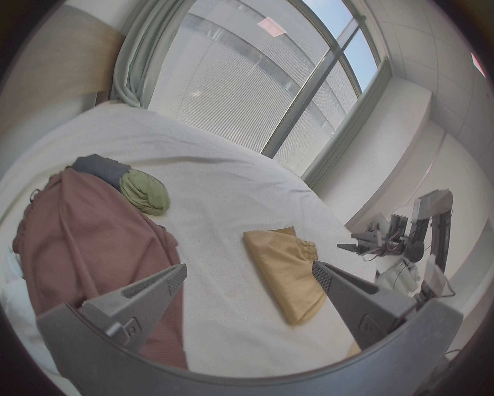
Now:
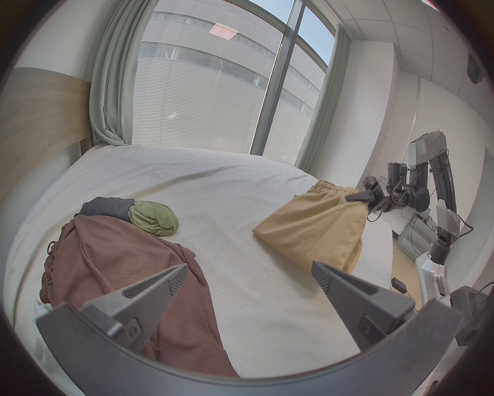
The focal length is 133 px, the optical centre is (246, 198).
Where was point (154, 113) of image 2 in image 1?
[178, 85]
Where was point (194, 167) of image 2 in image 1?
[202, 151]
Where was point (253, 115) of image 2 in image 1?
[275, 116]
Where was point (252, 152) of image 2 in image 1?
[263, 152]
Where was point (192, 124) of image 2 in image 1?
[212, 108]
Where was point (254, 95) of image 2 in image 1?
[282, 98]
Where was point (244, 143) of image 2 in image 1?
[258, 141]
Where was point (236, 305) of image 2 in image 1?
[207, 309]
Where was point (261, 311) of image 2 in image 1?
[231, 321]
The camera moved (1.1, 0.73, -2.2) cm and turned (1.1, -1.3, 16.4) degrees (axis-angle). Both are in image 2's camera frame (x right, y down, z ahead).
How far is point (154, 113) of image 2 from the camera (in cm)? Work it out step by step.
In image 1: (178, 85)
Lens distortion: too large to triangulate
Estimated depth: about 85.5 cm
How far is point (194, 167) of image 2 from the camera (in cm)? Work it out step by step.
In image 1: (202, 151)
Lens distortion: small
Without the rotation = (202, 151) rotated by (-1.1, 1.3, -16.4) degrees = (195, 168)
Parallax in x = 195 - 194 = 1 px, too small to triangulate
Estimated depth: about 66.1 cm
